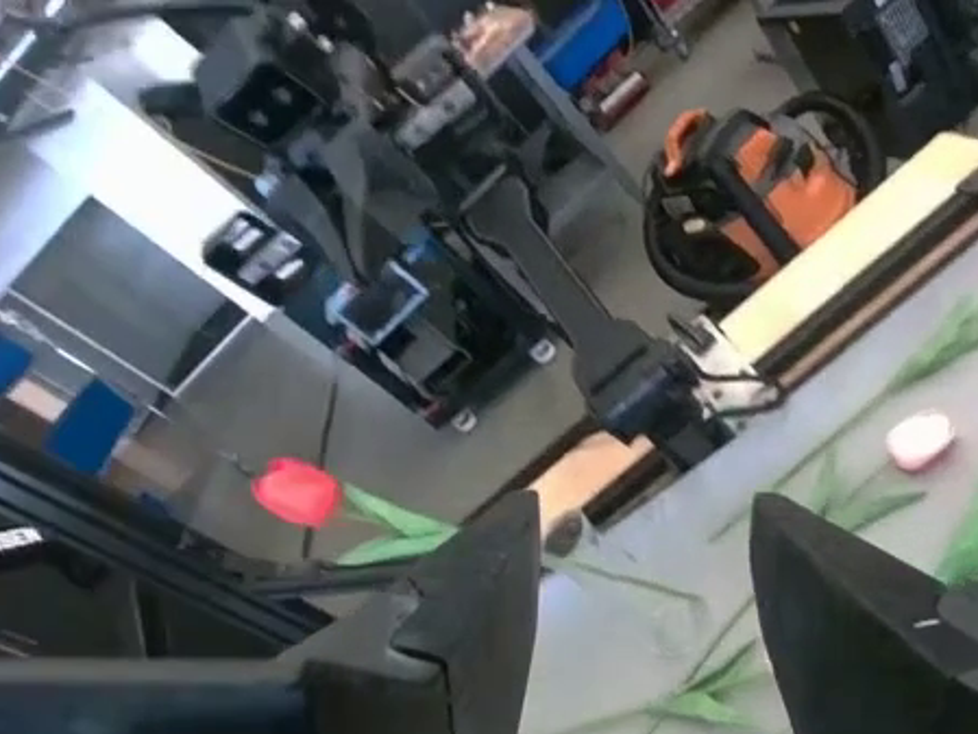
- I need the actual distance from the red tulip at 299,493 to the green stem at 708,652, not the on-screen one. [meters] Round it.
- 0.31 meters.
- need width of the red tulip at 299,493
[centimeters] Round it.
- 3 centimeters.
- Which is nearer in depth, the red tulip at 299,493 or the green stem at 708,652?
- The red tulip.
